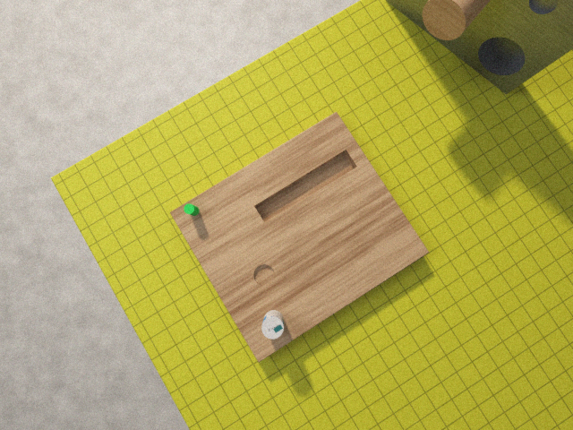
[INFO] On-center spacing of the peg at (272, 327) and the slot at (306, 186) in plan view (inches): 5.0 inches
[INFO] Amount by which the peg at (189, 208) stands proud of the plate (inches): 0.7 inches
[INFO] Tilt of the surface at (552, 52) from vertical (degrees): 0°
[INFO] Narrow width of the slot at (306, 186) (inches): 0.8 inches
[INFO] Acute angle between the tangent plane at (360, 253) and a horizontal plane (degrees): 0°
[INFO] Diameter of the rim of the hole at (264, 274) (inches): 0.8 inches
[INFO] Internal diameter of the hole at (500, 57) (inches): 1.7 inches
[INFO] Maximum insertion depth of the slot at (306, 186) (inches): 0.4 inches
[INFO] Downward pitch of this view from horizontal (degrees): 85°
